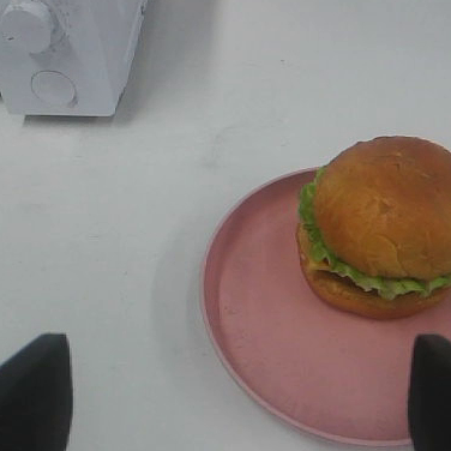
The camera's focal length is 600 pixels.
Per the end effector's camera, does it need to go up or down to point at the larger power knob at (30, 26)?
up
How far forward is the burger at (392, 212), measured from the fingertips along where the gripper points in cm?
21.4
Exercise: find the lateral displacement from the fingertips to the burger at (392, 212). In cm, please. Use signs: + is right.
+8.9
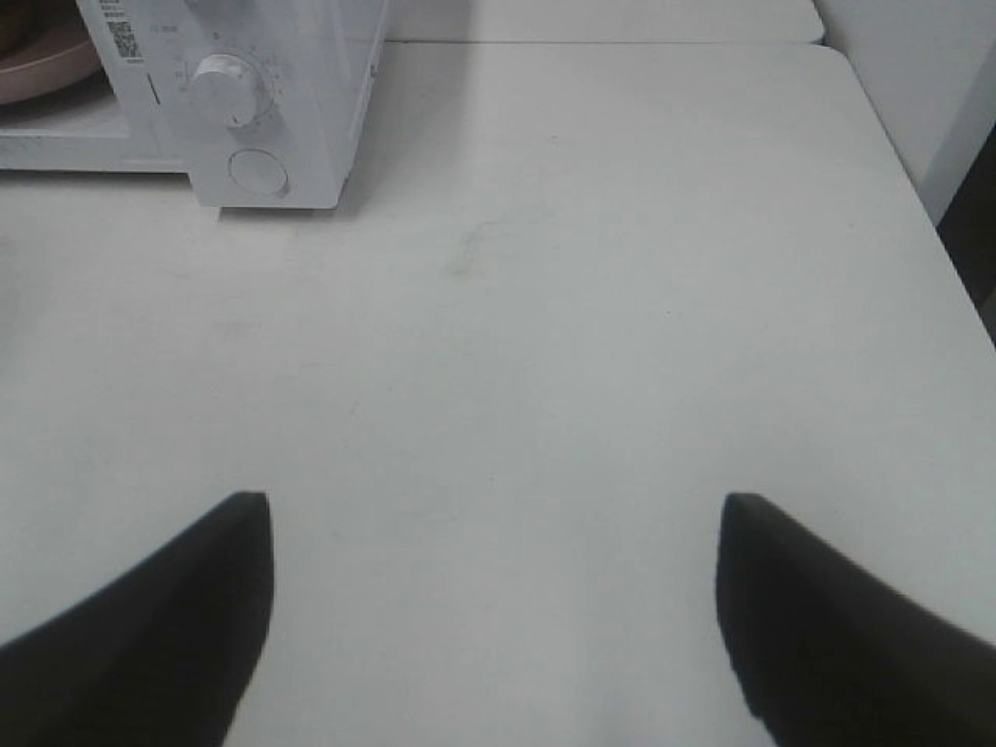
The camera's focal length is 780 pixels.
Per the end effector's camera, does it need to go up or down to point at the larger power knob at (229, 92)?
up
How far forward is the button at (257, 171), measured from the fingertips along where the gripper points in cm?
40.3
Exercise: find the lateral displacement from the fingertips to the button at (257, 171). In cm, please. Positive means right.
-14.4
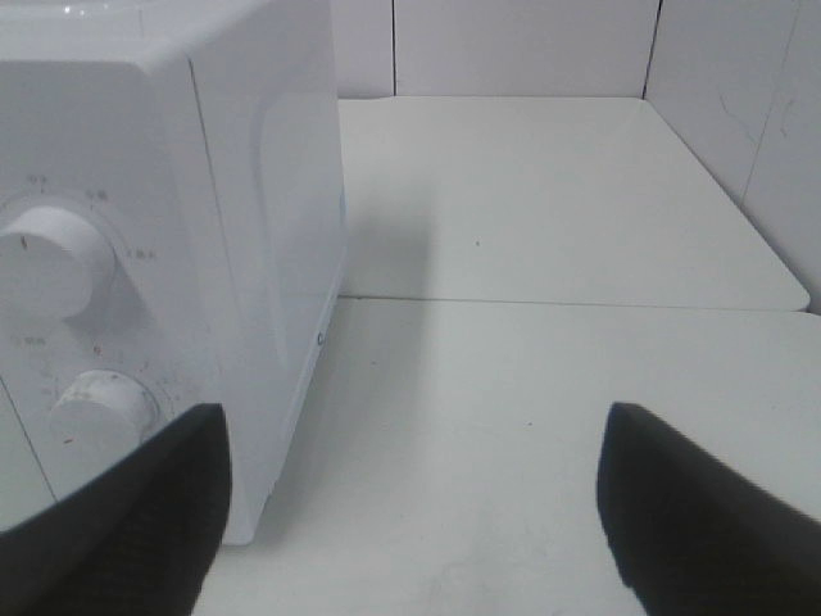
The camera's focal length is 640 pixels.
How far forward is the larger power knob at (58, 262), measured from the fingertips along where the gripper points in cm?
10.5
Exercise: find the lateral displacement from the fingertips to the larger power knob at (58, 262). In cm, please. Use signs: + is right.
-11.5
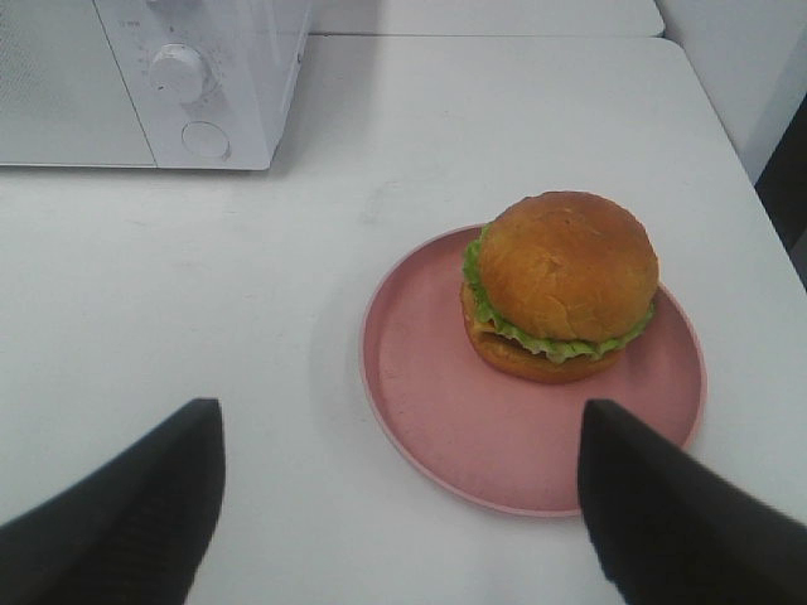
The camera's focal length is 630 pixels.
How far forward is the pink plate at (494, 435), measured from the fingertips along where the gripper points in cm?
21.3
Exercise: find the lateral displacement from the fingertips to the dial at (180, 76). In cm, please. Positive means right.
-14.5
